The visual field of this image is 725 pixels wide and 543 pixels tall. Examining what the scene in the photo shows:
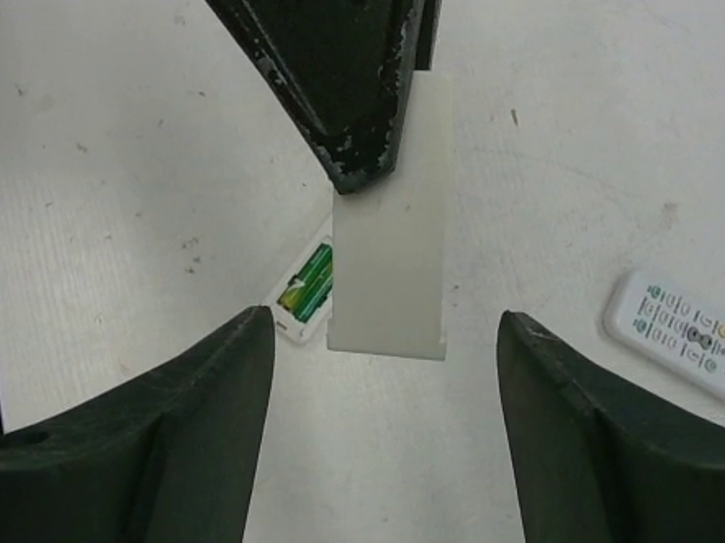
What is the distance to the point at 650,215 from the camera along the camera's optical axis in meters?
0.439

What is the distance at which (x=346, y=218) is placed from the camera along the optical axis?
135 mm

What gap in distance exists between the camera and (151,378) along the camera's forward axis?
10.4 cm

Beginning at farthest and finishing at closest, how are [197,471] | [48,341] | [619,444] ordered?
1. [48,341]
2. [197,471]
3. [619,444]

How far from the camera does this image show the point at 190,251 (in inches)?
15.57

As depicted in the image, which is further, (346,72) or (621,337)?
(621,337)

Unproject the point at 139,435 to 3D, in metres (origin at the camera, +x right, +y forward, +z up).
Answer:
(-0.027, 0.079, -0.020)

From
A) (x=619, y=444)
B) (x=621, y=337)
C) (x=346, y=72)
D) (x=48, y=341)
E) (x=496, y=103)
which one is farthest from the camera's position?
(x=496, y=103)

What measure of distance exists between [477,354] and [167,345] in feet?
0.616

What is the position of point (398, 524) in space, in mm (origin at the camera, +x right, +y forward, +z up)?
(22, 384, -149)

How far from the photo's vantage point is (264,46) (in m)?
0.121

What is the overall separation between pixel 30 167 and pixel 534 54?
1.112 ft

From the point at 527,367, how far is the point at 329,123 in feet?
0.194

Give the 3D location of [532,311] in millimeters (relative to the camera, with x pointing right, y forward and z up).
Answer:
(111, 416, -26)

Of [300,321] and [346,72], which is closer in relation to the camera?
[346,72]

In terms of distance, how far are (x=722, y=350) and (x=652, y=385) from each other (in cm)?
4.9

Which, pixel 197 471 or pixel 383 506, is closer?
pixel 197 471

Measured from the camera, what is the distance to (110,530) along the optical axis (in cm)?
6.8

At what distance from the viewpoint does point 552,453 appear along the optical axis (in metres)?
0.101

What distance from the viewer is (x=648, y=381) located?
1.373ft

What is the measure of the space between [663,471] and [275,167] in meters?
0.370

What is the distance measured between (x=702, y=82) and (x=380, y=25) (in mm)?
439

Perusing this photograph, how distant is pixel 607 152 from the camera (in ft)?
1.452
